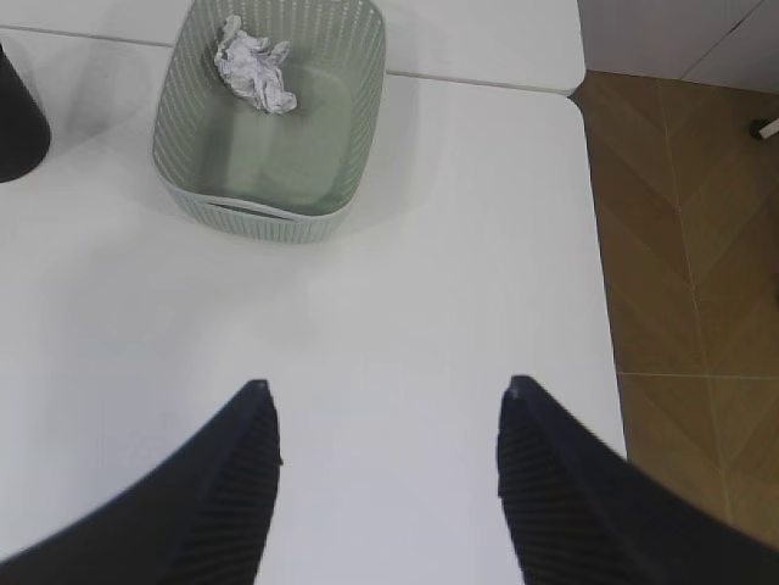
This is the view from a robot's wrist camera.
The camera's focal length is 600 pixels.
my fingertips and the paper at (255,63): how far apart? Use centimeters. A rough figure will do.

The paper sits 43 centimeters from the gripper's fingertips.

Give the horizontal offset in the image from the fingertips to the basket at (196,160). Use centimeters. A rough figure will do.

Measured sideways from the fingers, the position of the basket is 15 centimeters left.

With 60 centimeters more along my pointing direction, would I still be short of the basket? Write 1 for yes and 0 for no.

0

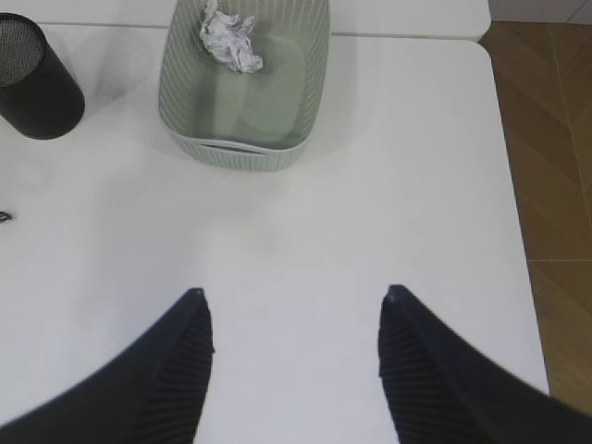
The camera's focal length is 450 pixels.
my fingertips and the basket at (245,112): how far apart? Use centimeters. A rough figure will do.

The basket sits 43 centimeters from the gripper's fingertips.

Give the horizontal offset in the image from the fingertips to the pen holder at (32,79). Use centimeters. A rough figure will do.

Measured sideways from the fingers, the position of the pen holder is 23 centimeters left.

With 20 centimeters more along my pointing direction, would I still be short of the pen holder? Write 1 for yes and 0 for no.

1

